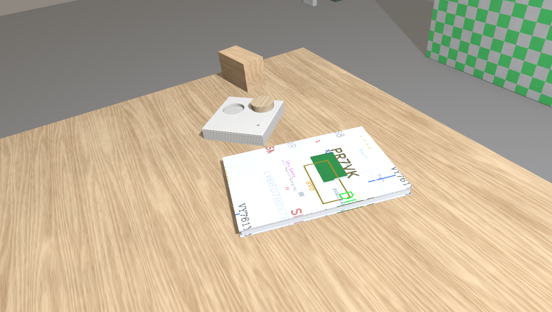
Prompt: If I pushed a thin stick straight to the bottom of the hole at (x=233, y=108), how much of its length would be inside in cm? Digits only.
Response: 0.5

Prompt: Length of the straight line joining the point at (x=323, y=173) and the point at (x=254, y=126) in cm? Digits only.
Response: 13.5

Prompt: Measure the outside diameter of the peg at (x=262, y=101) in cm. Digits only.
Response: 3.5

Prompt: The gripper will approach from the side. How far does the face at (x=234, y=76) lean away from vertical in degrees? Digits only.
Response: 0

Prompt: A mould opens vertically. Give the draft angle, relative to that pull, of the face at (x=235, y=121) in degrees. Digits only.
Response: 90

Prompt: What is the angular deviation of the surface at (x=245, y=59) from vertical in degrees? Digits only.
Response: 89

